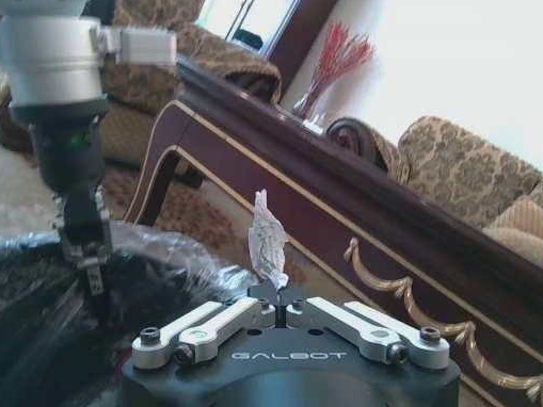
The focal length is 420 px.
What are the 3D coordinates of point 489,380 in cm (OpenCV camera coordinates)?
(31.9, 26.0, 62.5)

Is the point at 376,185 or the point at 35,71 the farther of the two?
the point at 376,185

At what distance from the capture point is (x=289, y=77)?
3370 mm

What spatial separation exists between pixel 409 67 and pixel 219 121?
239.9 centimetres

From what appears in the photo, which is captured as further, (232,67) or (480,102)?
(480,102)

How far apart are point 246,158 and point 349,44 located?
8.338ft

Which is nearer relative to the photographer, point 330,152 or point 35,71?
point 35,71

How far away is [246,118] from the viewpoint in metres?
0.892

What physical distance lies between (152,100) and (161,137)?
18.75 inches

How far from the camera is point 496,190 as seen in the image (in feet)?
7.474

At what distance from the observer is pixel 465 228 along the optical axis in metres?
0.626

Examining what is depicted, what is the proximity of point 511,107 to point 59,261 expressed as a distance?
285.7 centimetres

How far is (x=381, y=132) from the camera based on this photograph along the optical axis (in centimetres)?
297.1

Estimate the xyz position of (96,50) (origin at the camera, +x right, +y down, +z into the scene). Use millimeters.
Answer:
(-125, -110, 290)

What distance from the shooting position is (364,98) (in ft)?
10.123

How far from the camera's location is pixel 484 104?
2658 mm

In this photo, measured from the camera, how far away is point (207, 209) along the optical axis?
70.22 inches

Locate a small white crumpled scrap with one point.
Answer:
[269,240]
